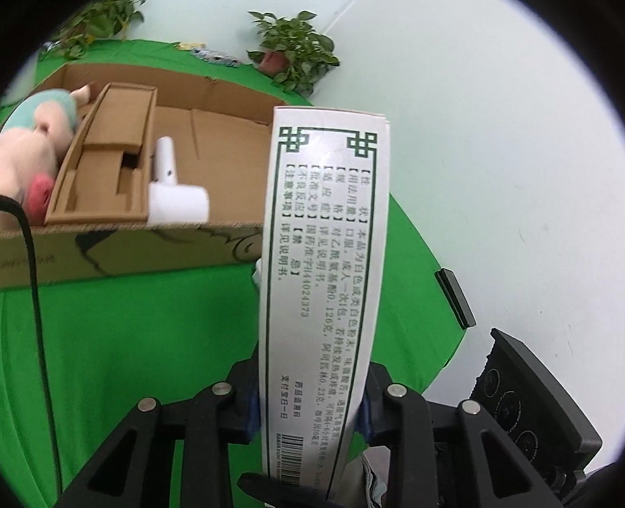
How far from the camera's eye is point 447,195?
0.647 metres

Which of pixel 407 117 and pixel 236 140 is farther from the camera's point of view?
pixel 407 117

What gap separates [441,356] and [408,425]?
0.408 metres

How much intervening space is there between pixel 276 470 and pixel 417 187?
0.782 meters

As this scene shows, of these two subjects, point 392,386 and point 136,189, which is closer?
point 392,386

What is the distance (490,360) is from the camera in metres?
0.136

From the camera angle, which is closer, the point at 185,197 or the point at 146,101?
the point at 185,197

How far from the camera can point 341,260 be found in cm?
7.1

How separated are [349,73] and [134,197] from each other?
1028 mm

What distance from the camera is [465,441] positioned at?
0.156 feet

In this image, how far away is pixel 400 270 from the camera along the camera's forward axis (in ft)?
1.524

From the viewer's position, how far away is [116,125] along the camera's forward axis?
0.184m

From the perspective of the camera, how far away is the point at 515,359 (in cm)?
10.9

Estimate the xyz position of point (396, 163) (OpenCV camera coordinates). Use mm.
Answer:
(273, -298, 754)

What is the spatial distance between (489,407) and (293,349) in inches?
5.77

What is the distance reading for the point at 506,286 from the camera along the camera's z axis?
1.752 feet

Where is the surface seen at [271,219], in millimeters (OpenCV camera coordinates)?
(-12, -10, 72)
